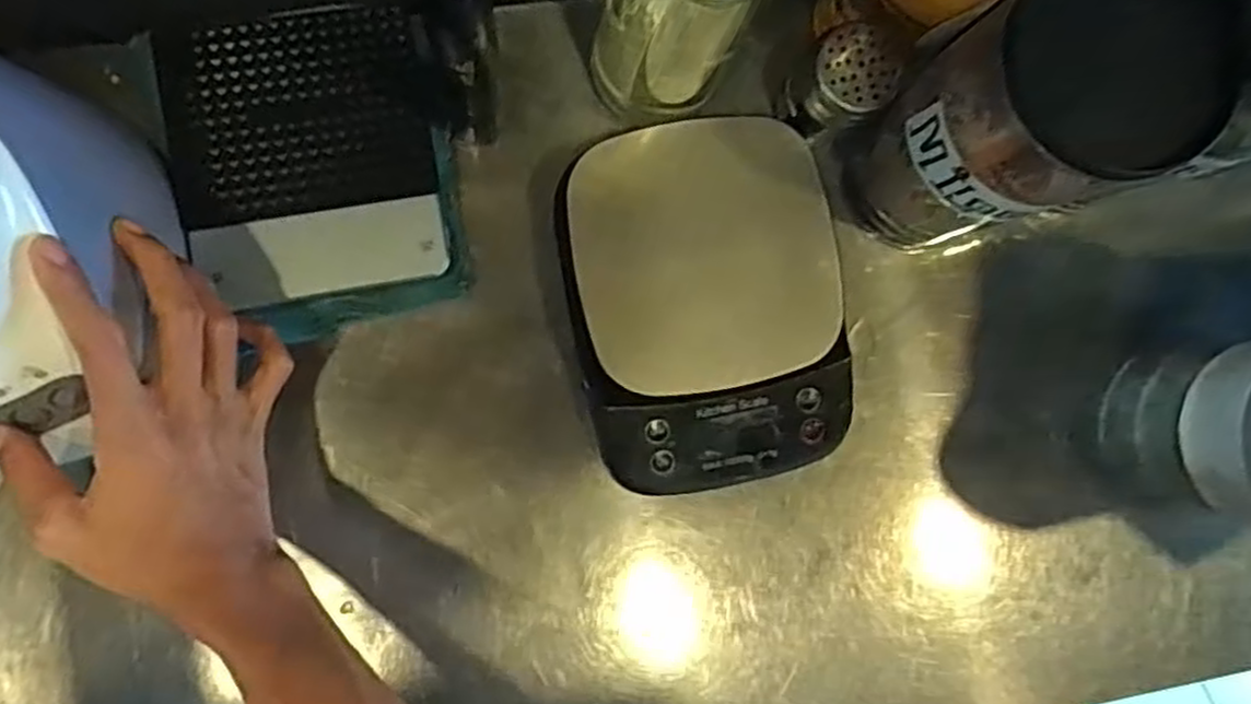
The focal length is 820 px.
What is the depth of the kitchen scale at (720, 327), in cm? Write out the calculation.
Edges: (703, 117), (703, 489)
Physical span ≈ 20.5 cm
Span in the image = 489 − 117 = 372 px
Distance = focal length × physical span / span in the image = 820 × 20.5 / 372 = 45.2 cm
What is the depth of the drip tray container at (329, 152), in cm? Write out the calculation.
Edges: (278, 12), (336, 332)
Physical span ≈ 17.3 cm
Span in the image = √((336 − 278)² + (332 − 12)²) = 325 px
Distance = focal length × physical span / span in the image = 820 × 17.3 / 325 = 43.6 cm
